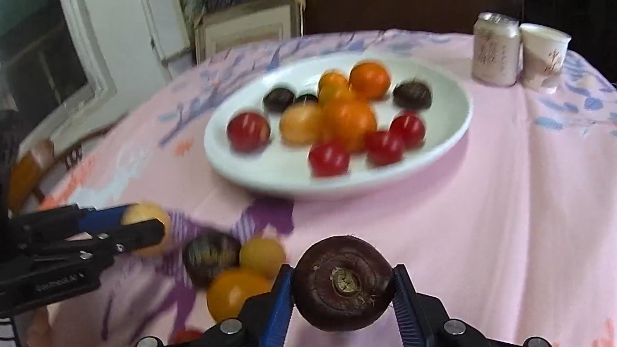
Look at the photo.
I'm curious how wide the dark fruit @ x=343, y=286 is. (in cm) 4
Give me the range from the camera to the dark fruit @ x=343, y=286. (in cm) 11
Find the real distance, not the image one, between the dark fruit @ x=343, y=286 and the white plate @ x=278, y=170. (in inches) 6
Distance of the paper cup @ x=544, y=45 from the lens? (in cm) 25
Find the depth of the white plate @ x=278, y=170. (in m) 0.24
